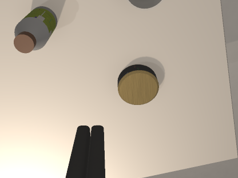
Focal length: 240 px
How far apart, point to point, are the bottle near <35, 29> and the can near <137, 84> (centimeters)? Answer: About 22.9 cm
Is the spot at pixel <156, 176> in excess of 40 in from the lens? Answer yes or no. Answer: Yes
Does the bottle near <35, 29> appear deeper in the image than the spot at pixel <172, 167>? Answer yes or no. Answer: No
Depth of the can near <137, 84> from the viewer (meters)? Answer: About 0.498 m
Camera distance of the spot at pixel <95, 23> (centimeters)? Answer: About 46.2 cm
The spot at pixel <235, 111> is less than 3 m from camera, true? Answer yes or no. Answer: Yes
